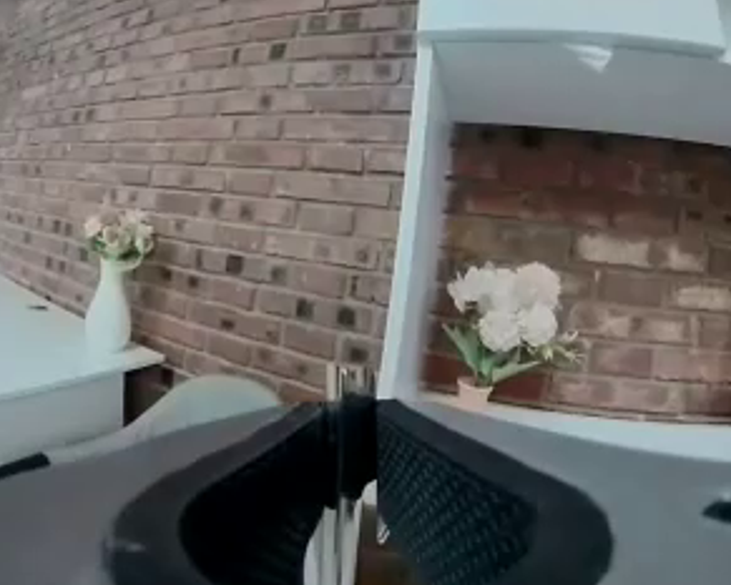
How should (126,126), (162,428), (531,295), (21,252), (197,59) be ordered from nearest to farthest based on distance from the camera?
(531,295)
(162,428)
(197,59)
(126,126)
(21,252)

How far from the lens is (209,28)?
29.02 inches

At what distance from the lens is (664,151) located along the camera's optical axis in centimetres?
51.7

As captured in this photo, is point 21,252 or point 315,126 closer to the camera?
point 315,126

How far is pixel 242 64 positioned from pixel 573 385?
0.919 meters

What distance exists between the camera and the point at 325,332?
71.7 centimetres

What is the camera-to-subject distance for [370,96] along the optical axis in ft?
2.125

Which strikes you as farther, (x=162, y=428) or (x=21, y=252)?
(x=21, y=252)

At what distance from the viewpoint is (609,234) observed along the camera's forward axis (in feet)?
1.843

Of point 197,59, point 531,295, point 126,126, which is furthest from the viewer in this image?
point 126,126

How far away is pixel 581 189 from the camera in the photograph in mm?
566

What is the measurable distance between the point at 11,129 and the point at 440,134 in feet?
5.434

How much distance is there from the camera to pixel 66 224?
932 mm

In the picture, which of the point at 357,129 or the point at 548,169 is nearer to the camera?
the point at 548,169

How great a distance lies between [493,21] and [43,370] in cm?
86.8

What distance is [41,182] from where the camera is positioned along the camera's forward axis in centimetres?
97.3

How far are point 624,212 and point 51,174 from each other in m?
1.509

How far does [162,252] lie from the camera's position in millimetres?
818

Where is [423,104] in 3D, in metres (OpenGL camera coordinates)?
(0.057, 0.177, -0.329)

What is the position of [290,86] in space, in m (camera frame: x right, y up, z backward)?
(-0.154, 0.421, -0.692)

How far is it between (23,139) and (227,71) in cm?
98.9

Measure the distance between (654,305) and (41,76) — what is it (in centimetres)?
190.0

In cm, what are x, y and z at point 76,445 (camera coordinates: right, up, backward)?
(-50.6, -29.7, -57.2)
